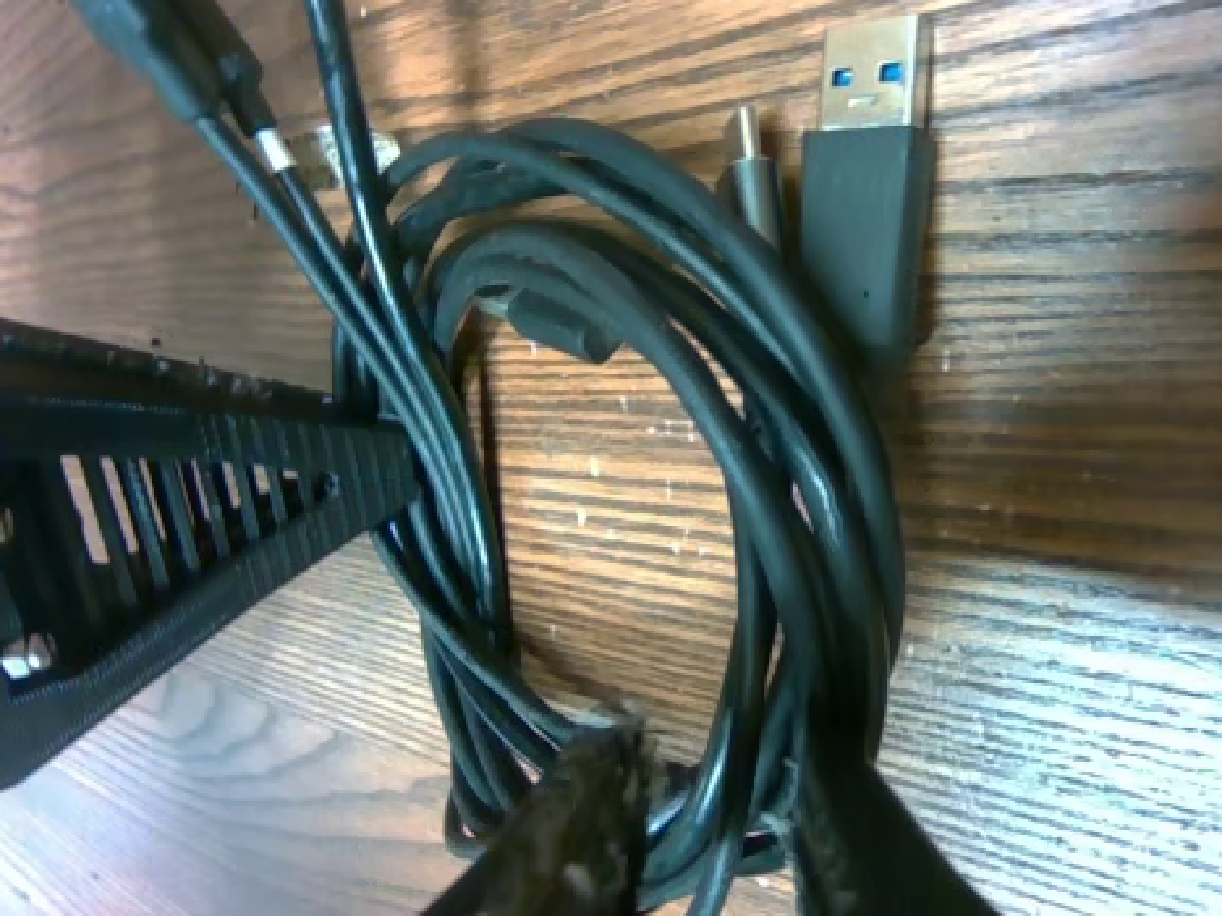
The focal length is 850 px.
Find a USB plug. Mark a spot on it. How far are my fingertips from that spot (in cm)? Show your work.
Where the fingertips would meet: pixel (728, 753), depth ~ 9.5 cm
USB plug: pixel (870, 153), depth ~ 10.0 cm
Ahead = object depth - fingertip depth = 10.0 - 9.5 = 0.5 cm
Right of the fingertips ~ 1.7 cm
Down from the fingertips ~ -6.9 cm
Total distance = sqrt(ahead**2 + right**2 + down**2) = sqrt(0.5**2 + 1.7**2 + (-6.9)**2) = 7.1 cm
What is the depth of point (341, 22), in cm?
12.6
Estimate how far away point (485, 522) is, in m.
0.16
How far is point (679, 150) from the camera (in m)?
0.12
